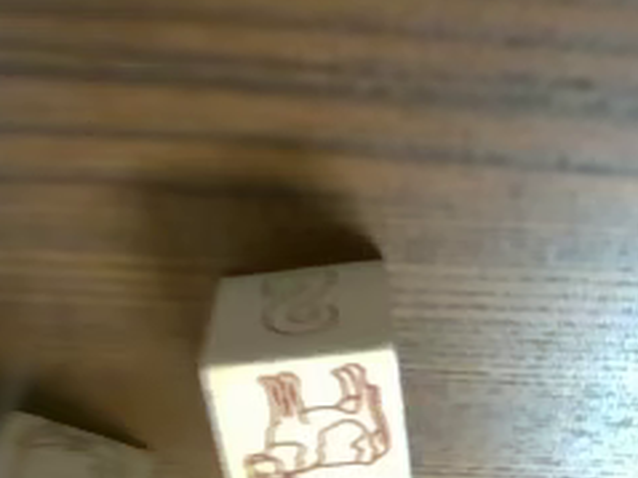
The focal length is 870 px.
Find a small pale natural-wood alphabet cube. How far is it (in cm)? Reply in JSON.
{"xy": [300, 356], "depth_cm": 13.3}
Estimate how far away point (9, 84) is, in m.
0.145
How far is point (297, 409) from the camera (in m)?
0.137
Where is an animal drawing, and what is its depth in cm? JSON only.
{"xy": [324, 436], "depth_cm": 13.9}
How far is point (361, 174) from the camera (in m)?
0.150
